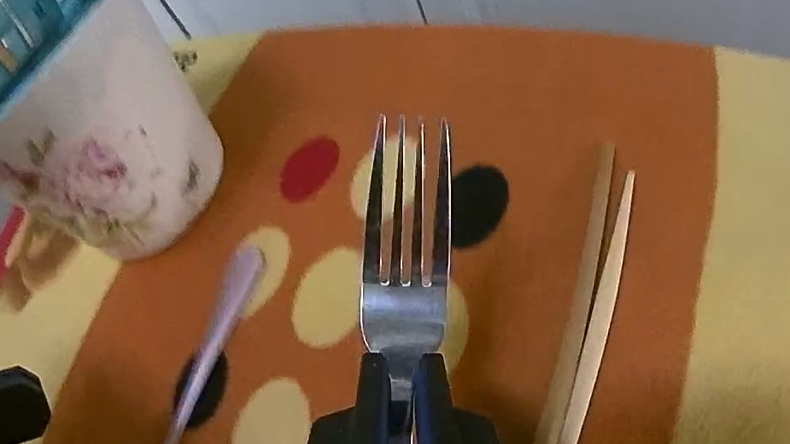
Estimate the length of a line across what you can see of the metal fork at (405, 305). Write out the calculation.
Physical size ≈ 2.2 cm
Opposite edges: (361, 303), (446, 308)
Size in pixels = √((446 − 361)² + (308 − 303)²) = 85 px
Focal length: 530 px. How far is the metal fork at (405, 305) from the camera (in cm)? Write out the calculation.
Distance from the camera = focal length × physical size / size in pixels = 530 × 2.2 / 85 = 13.7 cm
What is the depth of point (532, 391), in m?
0.15
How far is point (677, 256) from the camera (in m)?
0.16
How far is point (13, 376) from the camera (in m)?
0.13
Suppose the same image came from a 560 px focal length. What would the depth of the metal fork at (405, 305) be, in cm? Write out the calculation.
Distance from the camera = focal length × physical size / size in pixels = 560 × 2.2 / 85 = 14.5 cm
